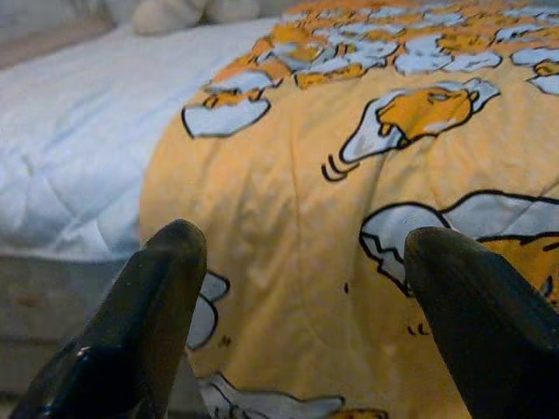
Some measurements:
The surface at [355, 311] closer than the surface at [384, 15]? (yes/no)
Answer:
yes
How far away from the viewer does the surface at [177, 179] sit? Round it. Tell me briefly.
Answer:
Somewhere near 44 cm.
Work out how far the surface at [81, 220] is from the camera's viewpoint. Round it. Tell me briefly.
Answer:
Approximately 46 cm.
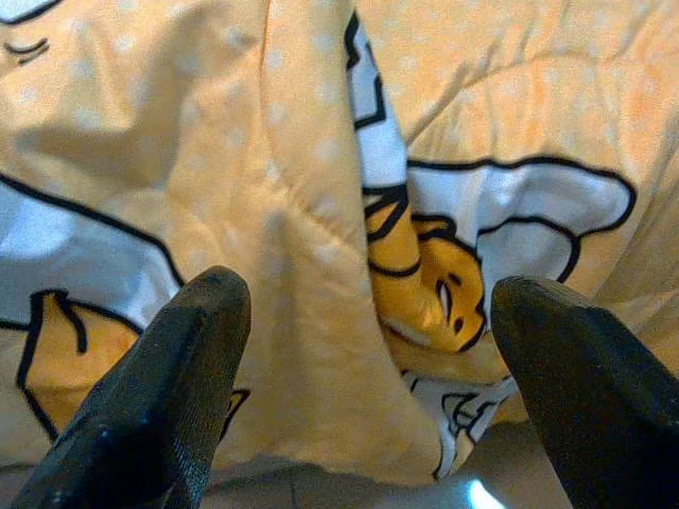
The surface at [216, 281] closer than the surface at [620, 229]? (yes/no)
Answer:
yes
How far away from the viewer does the surface at [233, 158] sit? Round it. Tell me briefly.
Answer:
Somewhere near 20 cm.
Work out how far the surface at [63, 213] is from the camera's viewpoint. Round it. Tell me briefly.
Answer:
Approximately 22 cm.
